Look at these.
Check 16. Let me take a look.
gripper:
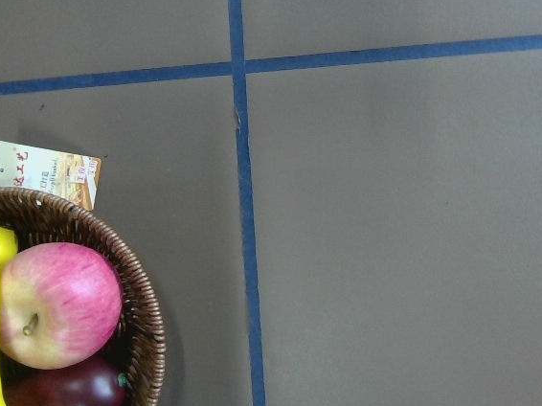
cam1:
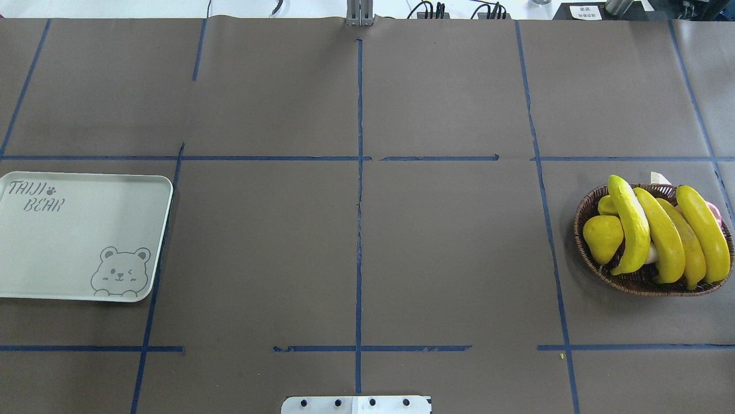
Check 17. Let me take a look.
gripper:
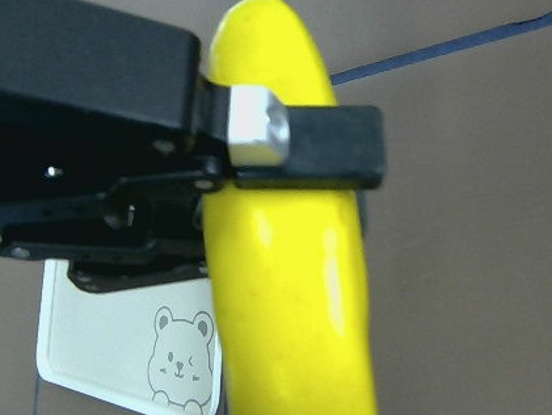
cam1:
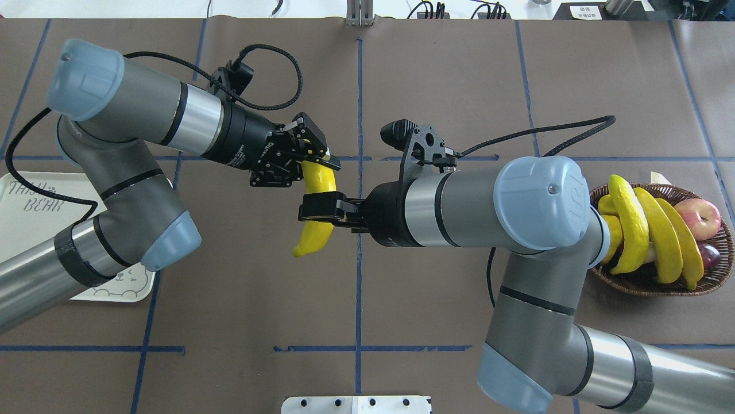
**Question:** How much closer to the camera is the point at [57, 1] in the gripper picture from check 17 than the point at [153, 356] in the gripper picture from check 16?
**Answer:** 187 millimetres

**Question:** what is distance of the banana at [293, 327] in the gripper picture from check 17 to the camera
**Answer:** 137 millimetres

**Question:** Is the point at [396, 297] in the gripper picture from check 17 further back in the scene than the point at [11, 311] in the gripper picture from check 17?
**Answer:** No

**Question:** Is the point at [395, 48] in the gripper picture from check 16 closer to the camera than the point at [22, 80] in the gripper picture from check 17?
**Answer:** No

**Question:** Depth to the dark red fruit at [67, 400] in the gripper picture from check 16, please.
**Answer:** 297 millimetres

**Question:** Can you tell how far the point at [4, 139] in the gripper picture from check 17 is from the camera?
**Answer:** 138 millimetres

